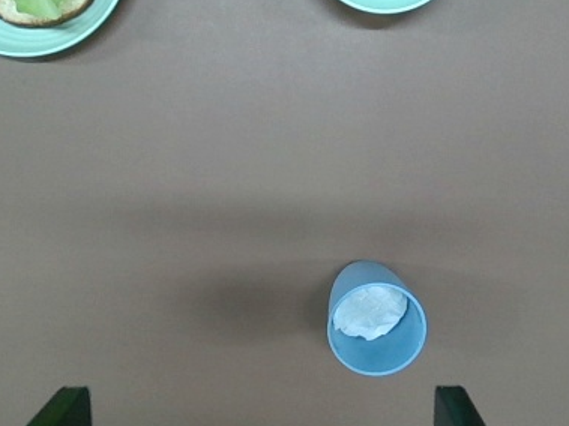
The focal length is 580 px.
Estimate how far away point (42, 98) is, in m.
0.532
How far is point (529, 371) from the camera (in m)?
0.576
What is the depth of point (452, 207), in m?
0.549
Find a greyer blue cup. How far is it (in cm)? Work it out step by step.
Location: (385, 356)
Opposite edges: (337, 355), (405, 288)
Size in the image = √((405 - 337)² + (355 - 288)²) = 95 px
Physical size ≈ 8.7 cm
Distance from the camera = focal length · physical size / size in the image = 580 · 8.7 / 95 = 53.1 cm
